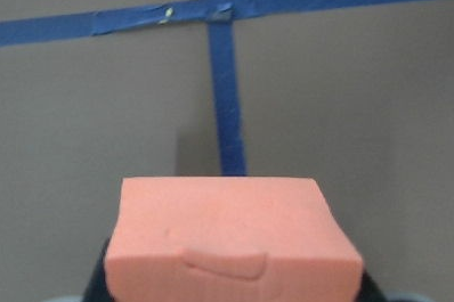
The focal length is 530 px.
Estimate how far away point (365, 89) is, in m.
0.199
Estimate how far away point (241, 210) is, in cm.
13.8
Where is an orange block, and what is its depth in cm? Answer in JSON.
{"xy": [217, 260], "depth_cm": 11.5}
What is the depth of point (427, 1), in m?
0.196
